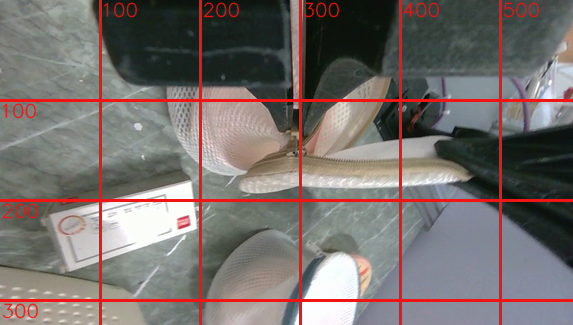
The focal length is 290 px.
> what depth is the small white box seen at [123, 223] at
25.3cm.
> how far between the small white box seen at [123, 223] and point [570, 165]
30.3cm.
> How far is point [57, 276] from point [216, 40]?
31.9cm.
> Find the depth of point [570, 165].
14.1cm.
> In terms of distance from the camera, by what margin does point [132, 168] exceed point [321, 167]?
13.0cm.
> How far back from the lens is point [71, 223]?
22.9cm.
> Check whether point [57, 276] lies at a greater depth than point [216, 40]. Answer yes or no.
Yes.
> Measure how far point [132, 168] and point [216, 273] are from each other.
15.6cm.
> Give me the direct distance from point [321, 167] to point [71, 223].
20.8cm.
